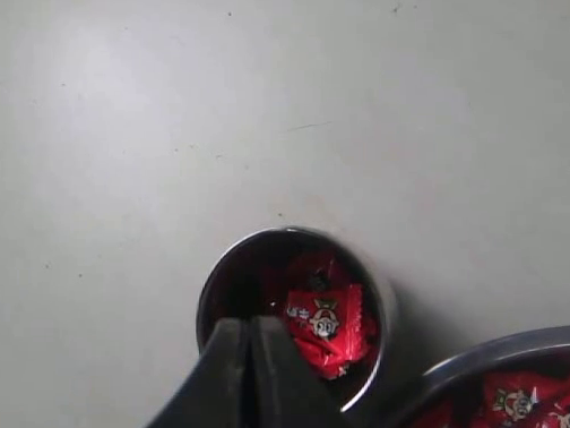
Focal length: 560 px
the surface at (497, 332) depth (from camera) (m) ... 0.246
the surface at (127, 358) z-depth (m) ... 0.277
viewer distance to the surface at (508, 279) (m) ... 0.249
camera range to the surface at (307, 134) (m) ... 0.278
